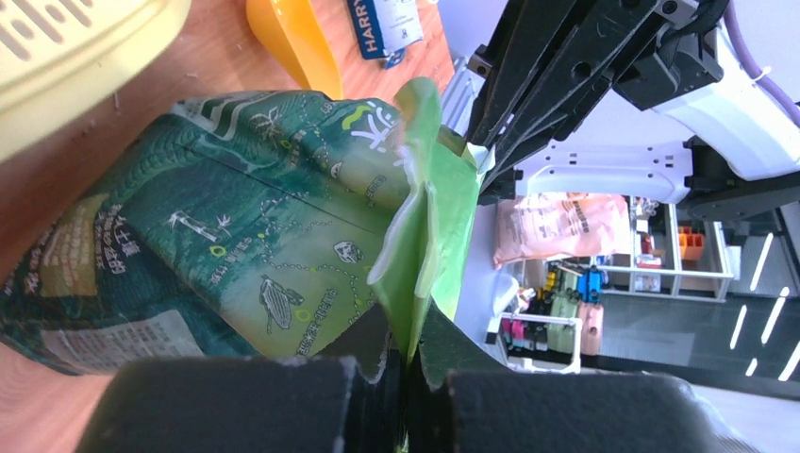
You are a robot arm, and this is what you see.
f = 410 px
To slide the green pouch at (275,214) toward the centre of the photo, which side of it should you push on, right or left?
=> left
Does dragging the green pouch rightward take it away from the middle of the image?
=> no
